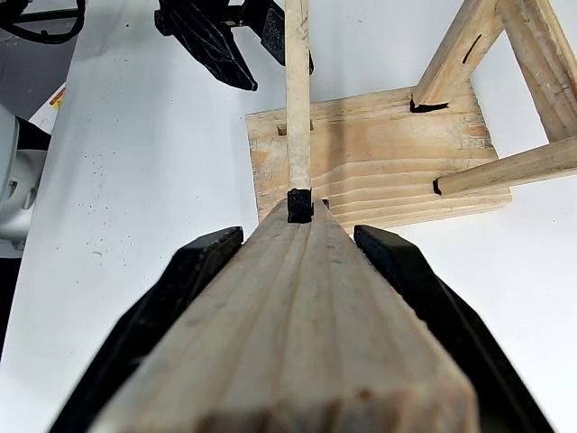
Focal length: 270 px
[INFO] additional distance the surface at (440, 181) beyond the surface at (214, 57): 3.4 centimetres
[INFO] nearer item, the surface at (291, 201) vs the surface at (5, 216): The surface at (291, 201)
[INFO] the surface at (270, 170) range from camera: 26.1 centimetres
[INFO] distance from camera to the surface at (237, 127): 30.8 centimetres
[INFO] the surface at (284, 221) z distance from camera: 11.3 centimetres
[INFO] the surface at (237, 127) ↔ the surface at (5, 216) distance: 25.4 centimetres
